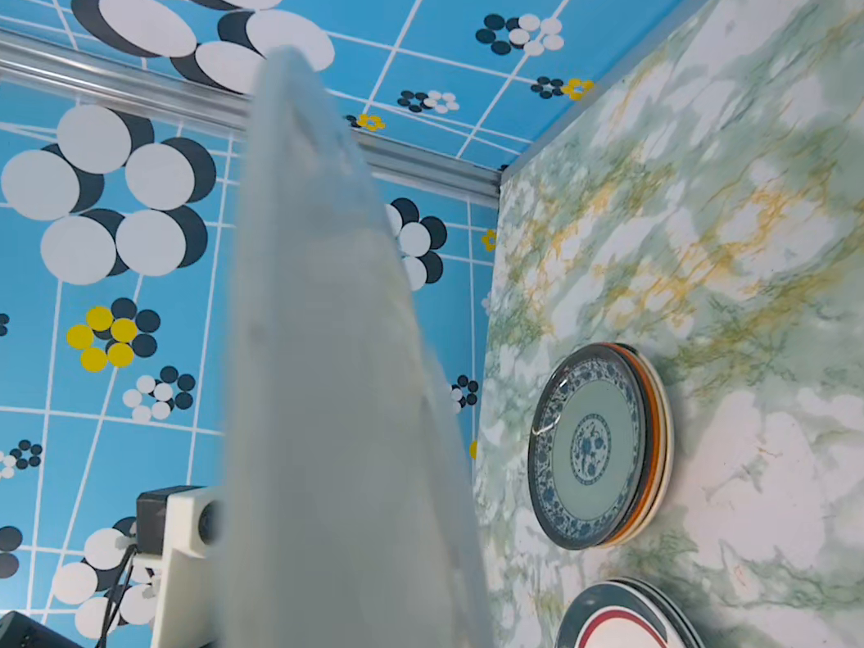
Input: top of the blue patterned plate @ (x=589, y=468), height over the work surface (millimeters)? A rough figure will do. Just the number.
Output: 31
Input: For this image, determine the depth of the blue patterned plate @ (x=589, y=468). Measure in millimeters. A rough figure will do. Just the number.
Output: 419
